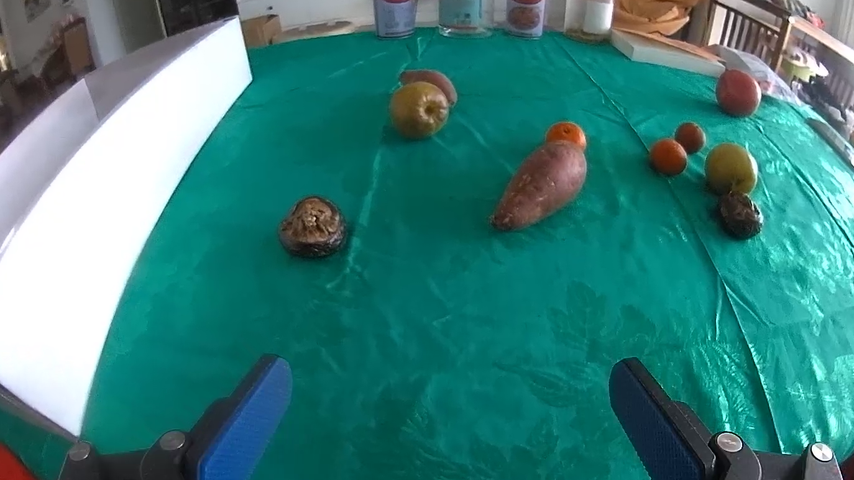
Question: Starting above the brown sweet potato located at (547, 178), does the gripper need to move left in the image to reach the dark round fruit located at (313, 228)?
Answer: yes

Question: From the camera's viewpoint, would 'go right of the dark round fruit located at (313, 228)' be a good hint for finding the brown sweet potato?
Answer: yes

